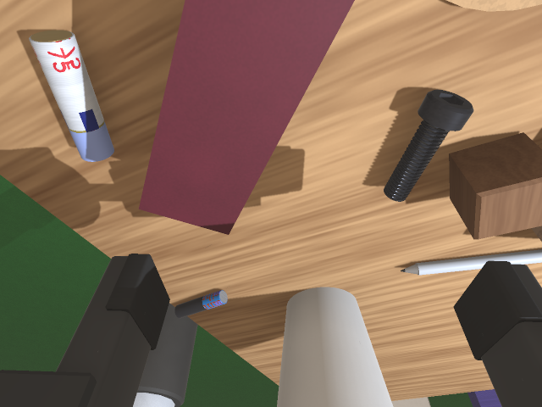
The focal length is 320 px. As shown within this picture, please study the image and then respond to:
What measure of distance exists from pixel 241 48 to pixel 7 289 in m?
2.500

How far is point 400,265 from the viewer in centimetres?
21.8

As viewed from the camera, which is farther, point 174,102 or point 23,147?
point 23,147

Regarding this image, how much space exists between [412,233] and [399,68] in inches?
4.14

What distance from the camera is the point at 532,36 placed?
119mm

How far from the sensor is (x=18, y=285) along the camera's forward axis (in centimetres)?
189.5

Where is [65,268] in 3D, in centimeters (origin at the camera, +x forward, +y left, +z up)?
(177.2, 113.9, -35.9)

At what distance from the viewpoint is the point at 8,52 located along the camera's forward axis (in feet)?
0.407

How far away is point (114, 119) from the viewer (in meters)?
0.144

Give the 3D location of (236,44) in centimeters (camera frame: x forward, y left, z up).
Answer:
(7.4, 0.8, 3.7)

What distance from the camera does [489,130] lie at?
14.6 cm

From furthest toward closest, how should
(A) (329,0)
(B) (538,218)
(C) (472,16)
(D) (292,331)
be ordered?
(D) (292,331) > (B) (538,218) > (C) (472,16) > (A) (329,0)

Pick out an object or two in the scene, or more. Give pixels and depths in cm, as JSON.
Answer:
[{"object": "bolt", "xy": [428, 139], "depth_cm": 13.4}, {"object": "cup", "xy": [329, 354], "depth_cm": 19.6}, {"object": "pen", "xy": [473, 262], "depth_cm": 20.5}, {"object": "block", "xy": [498, 186], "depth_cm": 13.1}, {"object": "battery", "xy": [73, 92], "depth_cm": 12.1}]

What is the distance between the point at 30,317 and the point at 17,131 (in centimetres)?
265.1

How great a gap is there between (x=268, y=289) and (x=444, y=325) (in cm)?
16.2

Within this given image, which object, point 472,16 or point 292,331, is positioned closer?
point 472,16

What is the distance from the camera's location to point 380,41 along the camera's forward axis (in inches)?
4.74

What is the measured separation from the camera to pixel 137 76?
0.427 ft
